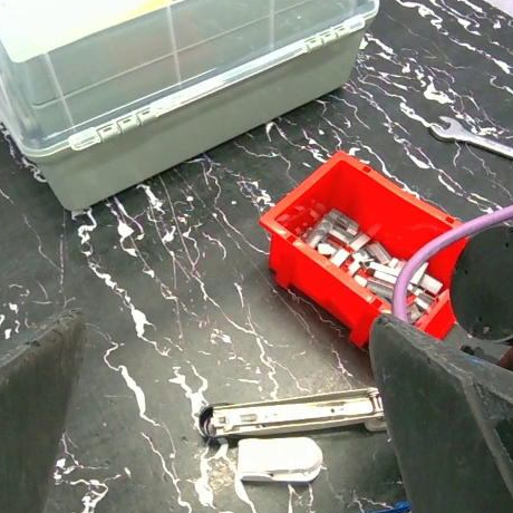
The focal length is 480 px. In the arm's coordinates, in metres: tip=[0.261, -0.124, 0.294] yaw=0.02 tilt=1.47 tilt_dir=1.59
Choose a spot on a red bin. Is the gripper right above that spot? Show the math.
Red bin: pixel (316, 284)
Spot straight below the gripper: (226, 484)
Gap right in the picture ≈ 0.078 m
Gap up in the picture ≈ 0.160 m
Picture right, in the arm's axes = (cos(yaw), sin(yaw)) = (cos(0.02), sin(0.02)) = (1.000, 0.020)
Picture up, in the arm's axes = (-sin(yaw), cos(yaw)) = (-0.020, 1.000)
Move = gap right × picture right + gap up × picture up = 0.078 × (1.000, 0.020) + 0.160 × (-0.020, 1.000) = (0.075, 0.162) m
Goal = tip + move = (0.261, -0.124) + (0.075, 0.162) = (0.336, 0.038) m
Length of the move = √(0.075² + 0.162²) = 0.179 m
Lined up (within 0.02 m)? 0.179 ≥ 0.02, so no
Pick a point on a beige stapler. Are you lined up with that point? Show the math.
Beige stapler: pixel (291, 416)
Spot straight below the gripper: (226, 484)
Gap right in the picture ≈ 0.051 m
Gap up in the picture ≈ 0.047 m
Picture right, in the arm's axes = (cos(yaw), sin(yaw)) = (cos(0.02), sin(0.02)) = (1.000, 0.020)
Picture up, in the arm's axes = (-sin(yaw), cos(yaw)) = (-0.020, 1.000)
Move = gap right × picture right + gap up × picture up = 0.051 × (1.000, 0.020) + 0.047 × (-0.020, 1.000) = (0.050, 0.048) m
Goal = tip + move = (0.261, -0.124) + (0.050, 0.048) = (0.311, -0.076) m
Length of the move = √(0.050² + 0.048²) = 0.069 m
Lined up (within 0.02 m)? 0.069 ≥ 0.02, so no
